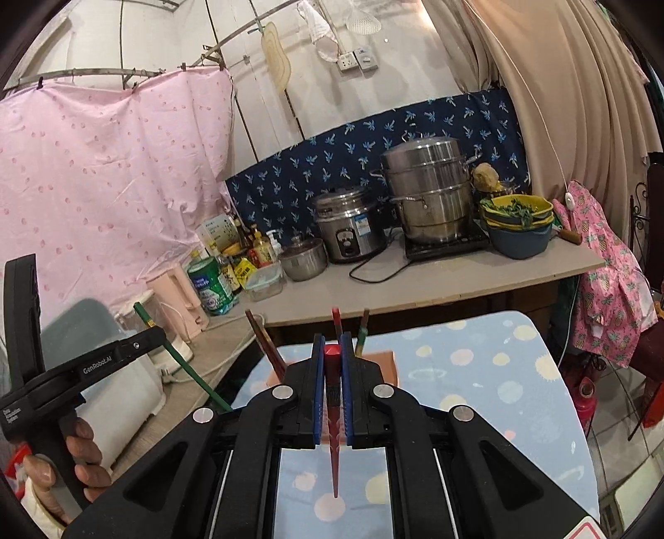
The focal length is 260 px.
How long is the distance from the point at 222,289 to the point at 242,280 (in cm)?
17.4

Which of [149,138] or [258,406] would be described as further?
[149,138]

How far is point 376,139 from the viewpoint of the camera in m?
0.96

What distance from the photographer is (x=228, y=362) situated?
1.906 ft

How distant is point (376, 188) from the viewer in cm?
107.3

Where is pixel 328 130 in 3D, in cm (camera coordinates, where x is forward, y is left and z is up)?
(98.7, 2.5, 64.4)

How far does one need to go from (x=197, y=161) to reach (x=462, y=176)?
1.09 meters

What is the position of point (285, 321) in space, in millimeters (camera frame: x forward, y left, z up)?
(737, 141, -126)

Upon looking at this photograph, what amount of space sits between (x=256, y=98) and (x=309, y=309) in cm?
112.7

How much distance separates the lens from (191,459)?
0.04 metres

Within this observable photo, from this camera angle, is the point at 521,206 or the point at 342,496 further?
the point at 521,206

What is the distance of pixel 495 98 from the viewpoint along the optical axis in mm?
714

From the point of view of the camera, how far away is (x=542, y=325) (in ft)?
2.24

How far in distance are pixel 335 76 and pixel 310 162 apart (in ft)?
1.55

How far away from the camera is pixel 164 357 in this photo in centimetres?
59.6

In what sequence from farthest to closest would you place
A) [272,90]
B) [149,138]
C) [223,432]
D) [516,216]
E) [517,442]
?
1. [272,90]
2. [149,138]
3. [516,216]
4. [517,442]
5. [223,432]

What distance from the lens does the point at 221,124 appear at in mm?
1057
